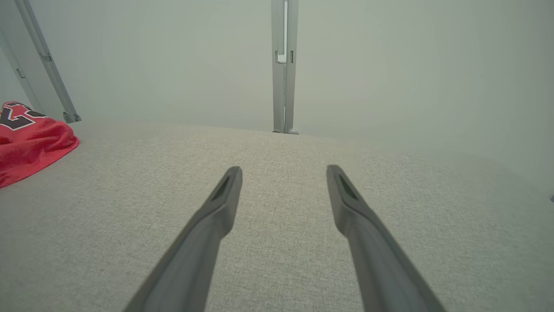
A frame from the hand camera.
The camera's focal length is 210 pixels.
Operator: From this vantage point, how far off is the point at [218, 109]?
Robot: It's 31.8 inches away.
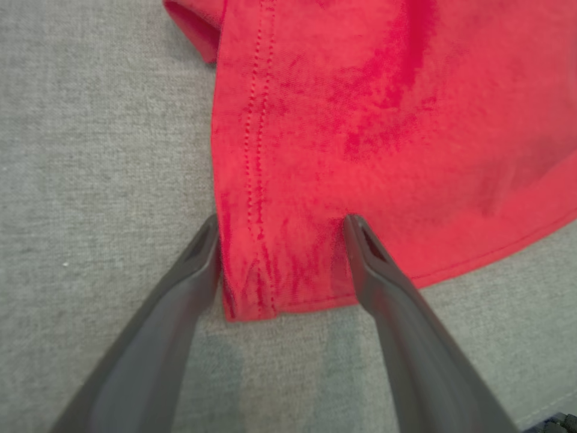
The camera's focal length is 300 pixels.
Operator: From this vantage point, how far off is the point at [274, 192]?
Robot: It's 4.0 inches away.
